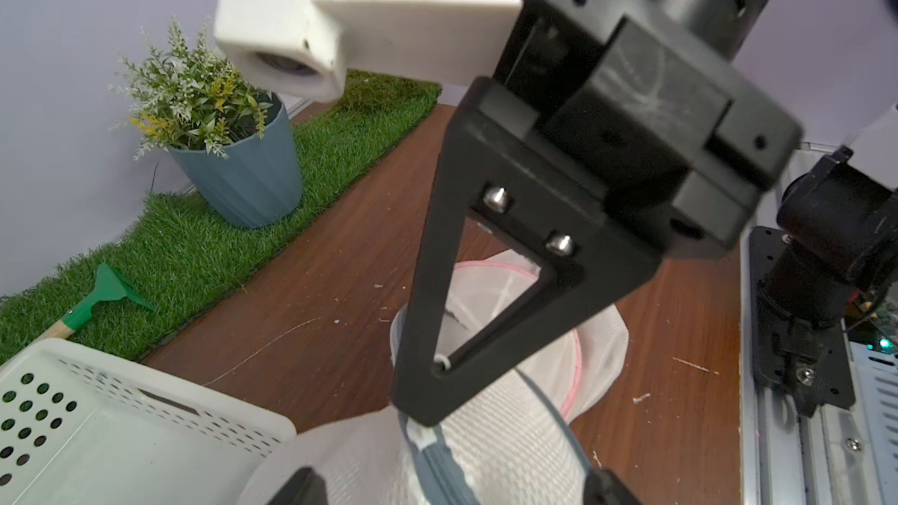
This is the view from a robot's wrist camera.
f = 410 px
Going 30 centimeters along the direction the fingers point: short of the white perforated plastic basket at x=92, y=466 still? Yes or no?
no
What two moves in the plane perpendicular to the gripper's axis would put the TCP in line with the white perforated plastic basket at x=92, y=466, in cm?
left by 29.9 / down by 21.9
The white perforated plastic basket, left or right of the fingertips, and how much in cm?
left by 29.9
